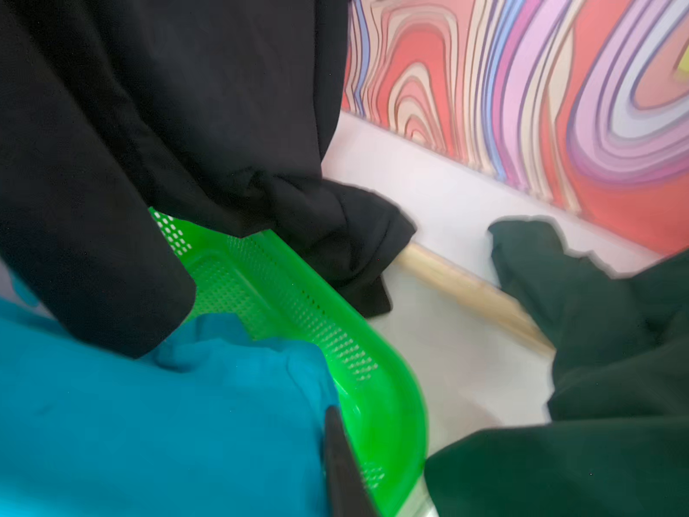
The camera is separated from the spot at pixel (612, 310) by 12.0 in.
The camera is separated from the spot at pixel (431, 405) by 12.7 in.
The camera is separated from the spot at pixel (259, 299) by 14.4 in.
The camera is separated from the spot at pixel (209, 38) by 6.3 in.
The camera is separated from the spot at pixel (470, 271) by 16.3 in.
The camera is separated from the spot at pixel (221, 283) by 14.8 in.
